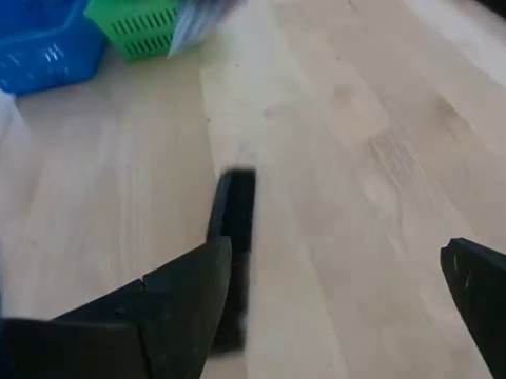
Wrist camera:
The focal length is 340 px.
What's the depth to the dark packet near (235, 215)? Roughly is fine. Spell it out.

Twenty-two centimetres

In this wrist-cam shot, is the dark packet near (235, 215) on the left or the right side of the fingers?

Left

